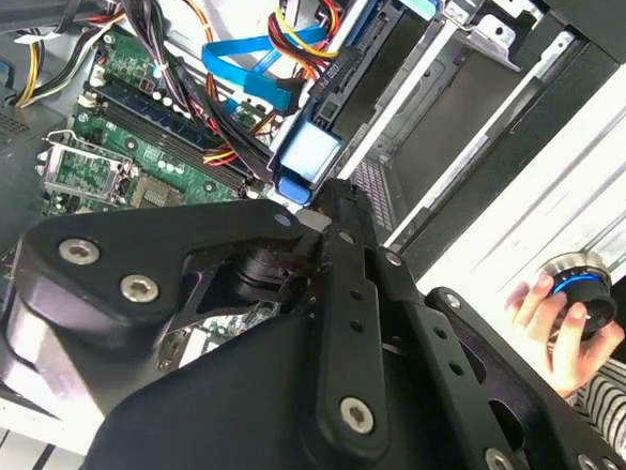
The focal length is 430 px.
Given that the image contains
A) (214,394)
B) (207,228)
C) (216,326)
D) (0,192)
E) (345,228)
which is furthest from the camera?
(216,326)

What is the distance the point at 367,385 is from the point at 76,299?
0.154ft

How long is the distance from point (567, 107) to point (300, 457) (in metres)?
0.185

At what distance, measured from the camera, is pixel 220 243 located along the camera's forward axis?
0.093m

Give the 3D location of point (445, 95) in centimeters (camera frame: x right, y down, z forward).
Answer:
(10.2, -10.7, 32.5)

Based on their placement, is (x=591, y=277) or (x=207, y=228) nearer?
(x=207, y=228)

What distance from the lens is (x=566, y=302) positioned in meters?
0.399

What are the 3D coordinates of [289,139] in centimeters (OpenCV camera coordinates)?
(-1.2, -4.9, 21.7)

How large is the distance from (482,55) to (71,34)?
0.311 m

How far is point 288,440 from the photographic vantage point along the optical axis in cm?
6.2

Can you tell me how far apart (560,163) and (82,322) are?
0.410 m

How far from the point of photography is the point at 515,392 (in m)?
0.097

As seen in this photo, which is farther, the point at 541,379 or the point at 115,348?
the point at 541,379

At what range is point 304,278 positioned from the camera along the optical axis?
10.9 cm

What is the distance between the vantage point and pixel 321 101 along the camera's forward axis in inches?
8.12

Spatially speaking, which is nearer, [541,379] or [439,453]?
[439,453]

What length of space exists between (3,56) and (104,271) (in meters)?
0.380

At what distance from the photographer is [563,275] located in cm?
41.1

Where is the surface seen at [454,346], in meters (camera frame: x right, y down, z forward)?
(0.030, 0.024, 0.091)

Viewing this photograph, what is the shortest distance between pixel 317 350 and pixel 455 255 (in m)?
0.385

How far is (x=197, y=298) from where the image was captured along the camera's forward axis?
0.099m

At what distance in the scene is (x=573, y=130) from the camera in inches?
14.18

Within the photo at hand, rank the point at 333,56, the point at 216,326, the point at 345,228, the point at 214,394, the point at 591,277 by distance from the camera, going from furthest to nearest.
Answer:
the point at 216,326, the point at 591,277, the point at 333,56, the point at 345,228, the point at 214,394
